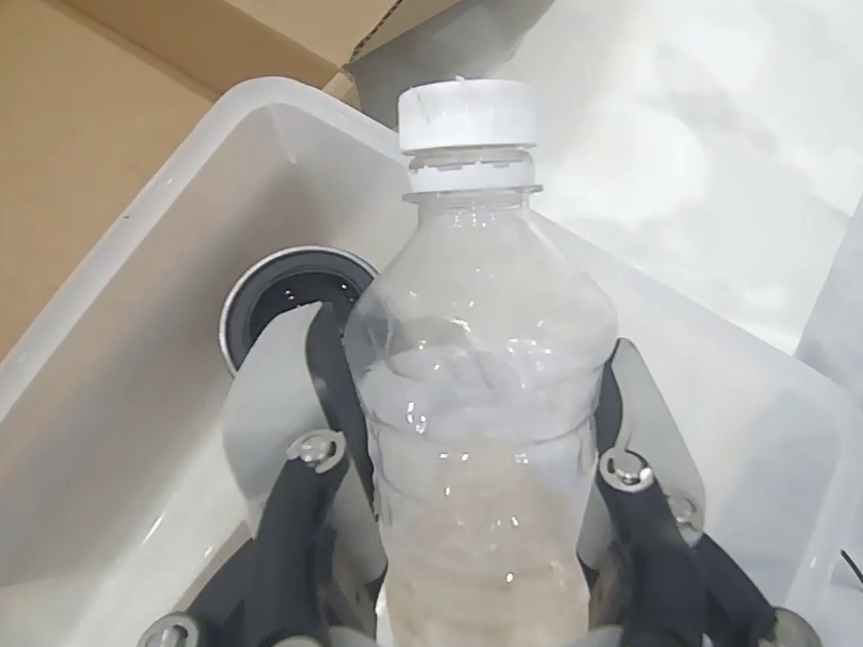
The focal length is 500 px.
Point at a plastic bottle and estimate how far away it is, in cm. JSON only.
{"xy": [477, 345], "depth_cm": 10.4}
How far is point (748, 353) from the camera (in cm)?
13.2
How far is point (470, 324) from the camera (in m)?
0.104
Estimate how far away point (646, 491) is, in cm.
8.9
